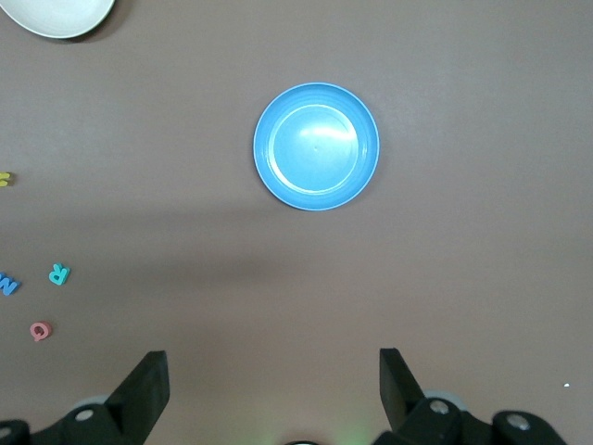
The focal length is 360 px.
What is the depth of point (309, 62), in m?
0.562
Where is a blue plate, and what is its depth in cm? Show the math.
Position in the image: (316, 141)
Endpoints: (316, 82), (316, 209)
Size in the image = 209 - 82 = 127 px
True size ≈ 19.7 cm
Distance from the camera = focal length × true size / size in the image = 360 × 19.7 / 127 = 55.8 cm
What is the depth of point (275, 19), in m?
0.552
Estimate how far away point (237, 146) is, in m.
0.587
